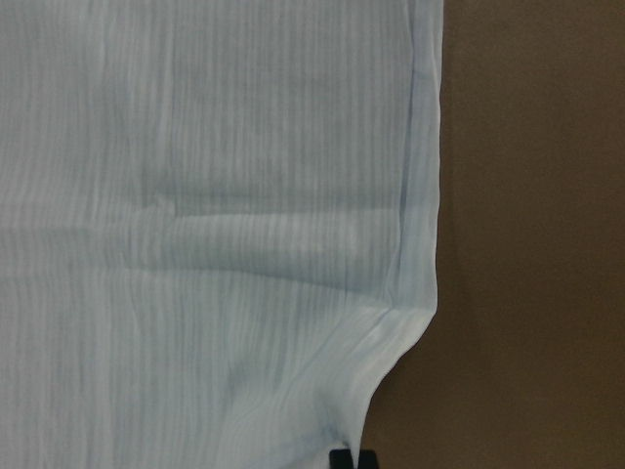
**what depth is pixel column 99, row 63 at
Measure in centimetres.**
22.8

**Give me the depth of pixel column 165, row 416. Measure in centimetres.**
21.8

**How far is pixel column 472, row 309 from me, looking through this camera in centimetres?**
20.8

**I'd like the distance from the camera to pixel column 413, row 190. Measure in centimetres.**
21.2

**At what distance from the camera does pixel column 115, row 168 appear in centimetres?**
22.5

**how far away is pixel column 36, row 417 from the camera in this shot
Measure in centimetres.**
22.3

